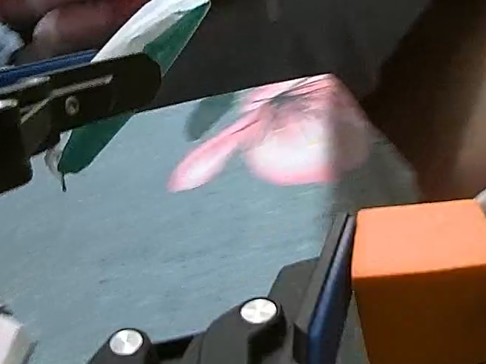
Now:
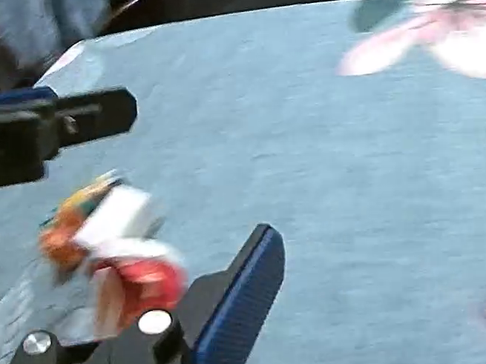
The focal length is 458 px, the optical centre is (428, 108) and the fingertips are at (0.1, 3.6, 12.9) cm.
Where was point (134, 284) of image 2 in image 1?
out of view
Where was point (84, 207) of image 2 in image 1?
out of view
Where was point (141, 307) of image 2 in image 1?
out of view
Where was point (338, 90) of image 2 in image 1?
[167, 208]
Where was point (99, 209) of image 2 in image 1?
out of view
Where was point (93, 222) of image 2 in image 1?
out of view
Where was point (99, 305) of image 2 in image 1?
out of view
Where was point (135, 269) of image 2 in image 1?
out of view
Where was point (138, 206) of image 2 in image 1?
[13, 335]
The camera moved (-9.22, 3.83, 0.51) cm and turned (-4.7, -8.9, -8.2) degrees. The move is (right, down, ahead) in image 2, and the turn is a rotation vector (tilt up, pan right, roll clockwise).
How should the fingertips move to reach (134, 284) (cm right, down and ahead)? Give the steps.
In image 1: out of view, so can't triangulate
Depth by eye ≈ 16.3 cm
Right of the camera ≈ -13.2 cm
Down from the camera ≈ 7.9 cm
Offset = (right, down, depth) − fingertips = (-13.2, 7.9, 16.3) − (0.1, 3.6, 12.9) = (-13.3, 4.3, 3.4) cm
Between the fingers? no
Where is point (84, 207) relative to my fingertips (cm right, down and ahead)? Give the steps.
In image 1: out of view, so can't triangulate
Depth by eye ≈ 23.7 cm
Right of the camera ≈ -23.0 cm
Down from the camera ≈ 6.7 cm
Offset = (right, down, depth) − fingertips = (-23.0, 6.7, 23.7) − (0.1, 3.6, 12.9) = (-23.1, 3.1, 10.8) cm
Between the fingers? no
